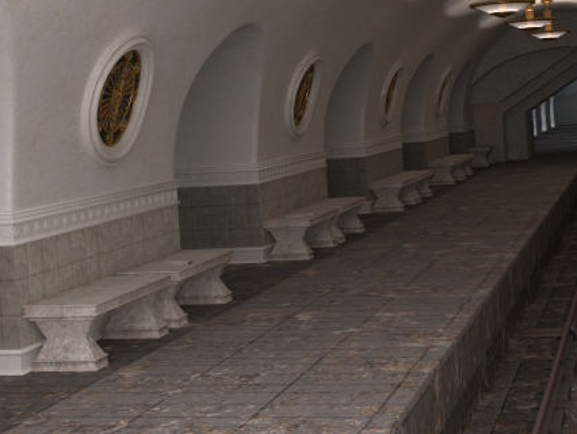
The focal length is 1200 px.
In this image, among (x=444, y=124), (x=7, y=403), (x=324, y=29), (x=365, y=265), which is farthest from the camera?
(x=444, y=124)

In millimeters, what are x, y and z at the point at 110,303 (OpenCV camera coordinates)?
(-1368, 653, 9418)

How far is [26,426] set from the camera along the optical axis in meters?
7.72

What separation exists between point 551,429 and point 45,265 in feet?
14.7

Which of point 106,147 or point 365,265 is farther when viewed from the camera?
point 365,265

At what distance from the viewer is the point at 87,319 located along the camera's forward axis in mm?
9213

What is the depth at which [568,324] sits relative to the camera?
13.9 metres

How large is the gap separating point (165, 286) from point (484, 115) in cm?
2480

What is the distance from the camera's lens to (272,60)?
14.7 m

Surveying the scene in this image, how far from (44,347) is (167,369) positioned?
1.01 meters

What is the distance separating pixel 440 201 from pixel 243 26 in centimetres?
947

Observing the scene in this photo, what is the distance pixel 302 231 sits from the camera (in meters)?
15.0

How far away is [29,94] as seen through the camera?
919cm

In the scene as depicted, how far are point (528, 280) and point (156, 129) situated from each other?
7100 millimetres

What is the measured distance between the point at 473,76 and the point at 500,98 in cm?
125

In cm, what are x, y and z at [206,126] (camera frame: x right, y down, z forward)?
(-103, -113, 1505)

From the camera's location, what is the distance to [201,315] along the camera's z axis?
11427 mm

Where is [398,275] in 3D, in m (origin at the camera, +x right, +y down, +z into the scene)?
(1.19, 0.63, 13.06)

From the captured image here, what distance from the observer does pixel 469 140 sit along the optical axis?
1301 inches

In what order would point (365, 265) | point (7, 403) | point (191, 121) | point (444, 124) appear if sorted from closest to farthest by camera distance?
point (7, 403) → point (365, 265) → point (191, 121) → point (444, 124)

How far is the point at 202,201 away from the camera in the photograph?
15.2 m

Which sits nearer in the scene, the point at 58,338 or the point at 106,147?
the point at 58,338
